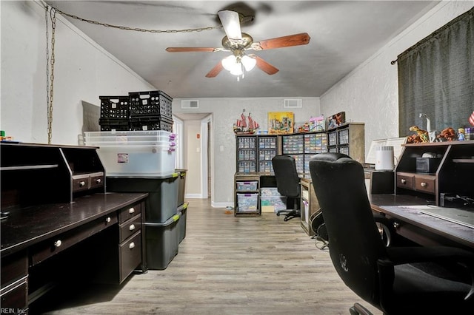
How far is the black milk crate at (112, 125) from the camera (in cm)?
241.2
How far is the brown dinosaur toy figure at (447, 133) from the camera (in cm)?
163.0
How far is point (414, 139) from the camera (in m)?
1.935
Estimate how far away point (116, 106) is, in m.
2.420
